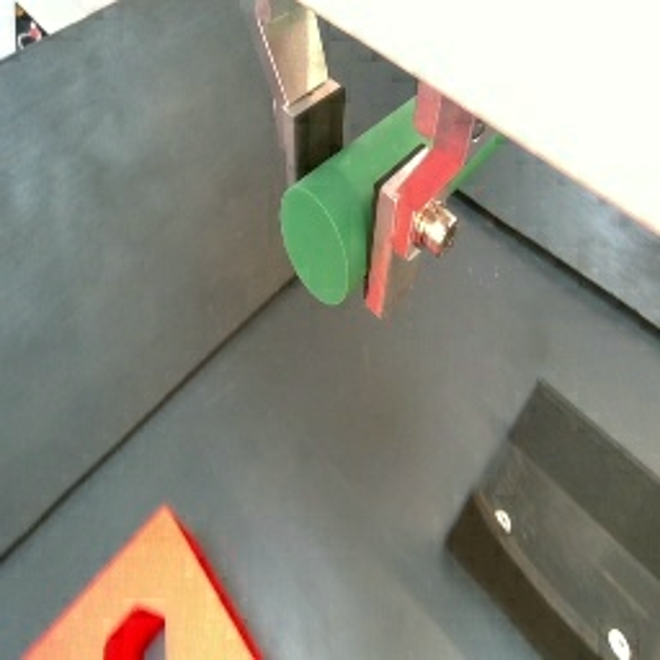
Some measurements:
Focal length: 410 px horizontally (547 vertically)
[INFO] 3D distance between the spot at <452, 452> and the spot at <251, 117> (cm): 27
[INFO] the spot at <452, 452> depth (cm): 30
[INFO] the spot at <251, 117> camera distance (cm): 35
